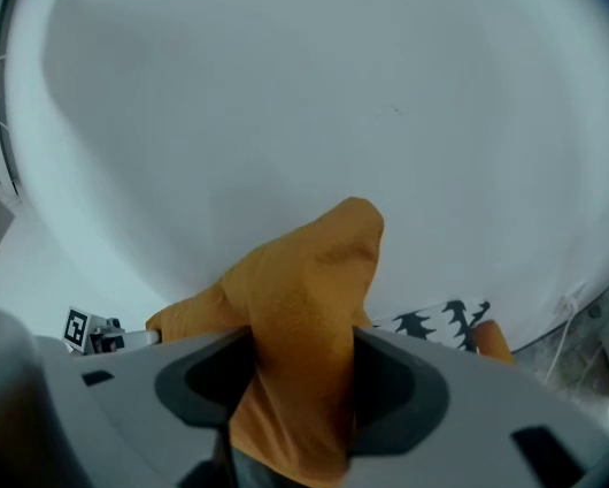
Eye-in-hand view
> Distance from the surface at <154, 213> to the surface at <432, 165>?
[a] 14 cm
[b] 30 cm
b
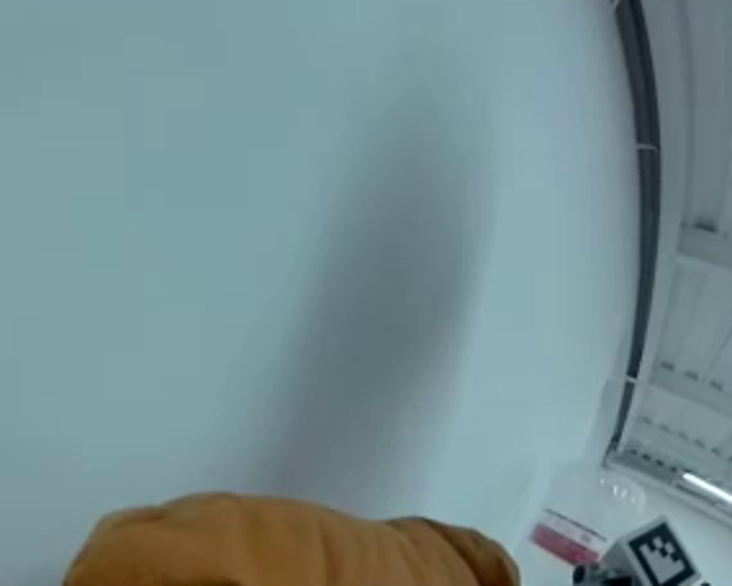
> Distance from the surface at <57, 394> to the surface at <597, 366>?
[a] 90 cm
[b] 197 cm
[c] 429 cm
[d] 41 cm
b
